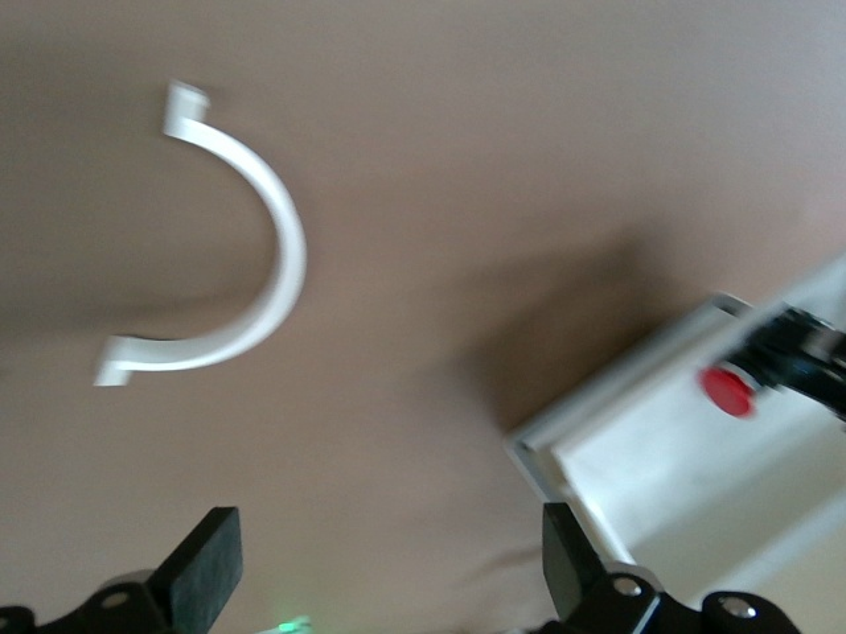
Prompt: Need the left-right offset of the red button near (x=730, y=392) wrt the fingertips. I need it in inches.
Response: 10 in right

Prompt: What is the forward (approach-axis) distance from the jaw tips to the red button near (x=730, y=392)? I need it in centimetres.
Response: about 25 cm

